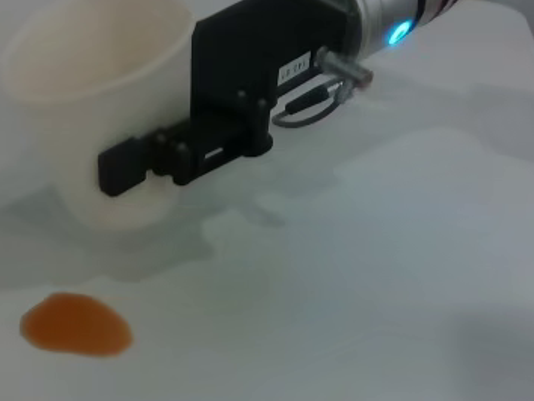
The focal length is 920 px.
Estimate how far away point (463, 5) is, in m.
0.81
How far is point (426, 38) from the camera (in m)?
0.73
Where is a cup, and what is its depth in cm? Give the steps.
Pixel: (101, 97)
Edge pixels: (14, 100), (188, 109)
Span in pixels = √((188 - 14)² + (109 - 100)²) = 174 px
Actual span ≈ 6.8 cm
Distance = focal length × actual span / span in pixels = 920 × 6.8 / 174 = 36.0 cm
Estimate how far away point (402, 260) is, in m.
0.45
